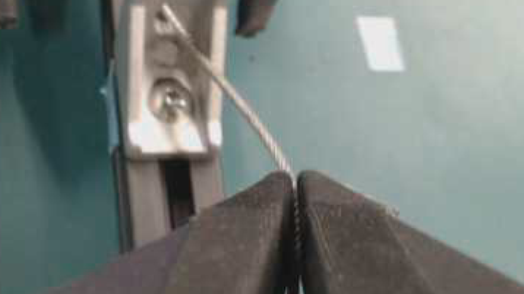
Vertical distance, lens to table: 201 mm
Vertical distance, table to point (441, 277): 133 mm
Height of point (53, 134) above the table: 0 mm
